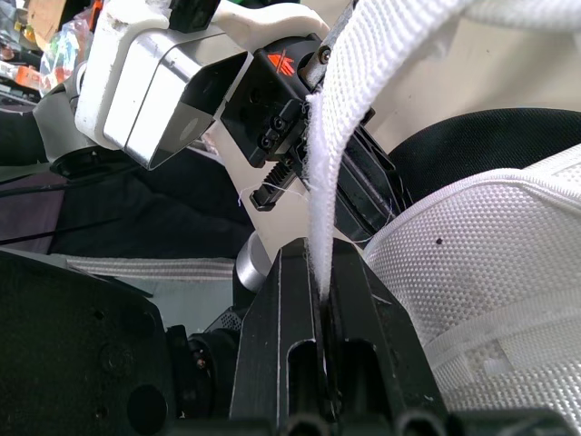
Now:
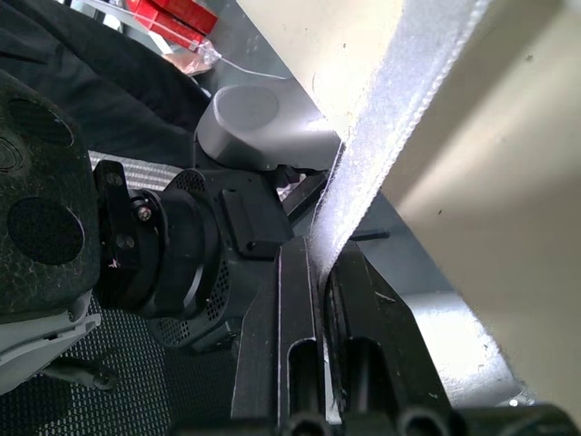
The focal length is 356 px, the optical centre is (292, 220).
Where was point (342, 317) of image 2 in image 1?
on the gripper
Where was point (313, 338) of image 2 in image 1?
on the gripper
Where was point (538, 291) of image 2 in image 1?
out of view
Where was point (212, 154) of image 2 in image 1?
[248, 286]
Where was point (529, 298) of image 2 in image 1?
out of view
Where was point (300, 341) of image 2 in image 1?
on the gripper
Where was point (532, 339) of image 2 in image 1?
out of view
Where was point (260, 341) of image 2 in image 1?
on the gripper
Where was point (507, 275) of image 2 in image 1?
out of view
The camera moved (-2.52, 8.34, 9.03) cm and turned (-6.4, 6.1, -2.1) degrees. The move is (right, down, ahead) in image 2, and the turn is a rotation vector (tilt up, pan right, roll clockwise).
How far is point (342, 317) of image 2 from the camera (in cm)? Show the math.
In image 1: it moves with the camera, so can't triangulate
Depth ≈ 6.7 cm
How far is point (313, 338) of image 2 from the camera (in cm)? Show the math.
In image 1: it moves with the camera, so can't triangulate
Depth ≈ 6.3 cm
